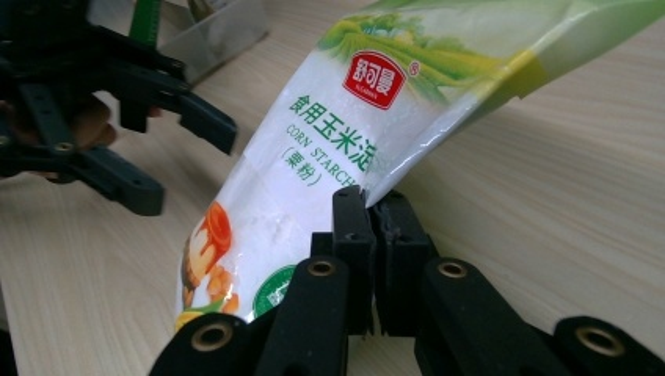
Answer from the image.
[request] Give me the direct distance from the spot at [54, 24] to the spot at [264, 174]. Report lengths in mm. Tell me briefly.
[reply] The distance separating the spot at [54, 24] and the spot at [264, 174] is roughly 155 mm.
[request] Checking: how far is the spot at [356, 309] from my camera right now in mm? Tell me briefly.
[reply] The spot at [356, 309] appears at a camera distance of 78 mm.
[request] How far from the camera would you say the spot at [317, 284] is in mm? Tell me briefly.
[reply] The spot at [317, 284] lies at roughly 65 mm from the camera.
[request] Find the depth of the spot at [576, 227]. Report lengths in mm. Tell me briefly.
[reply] The range from the camera to the spot at [576, 227] is 173 mm.
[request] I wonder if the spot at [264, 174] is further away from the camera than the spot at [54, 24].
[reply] Nope.
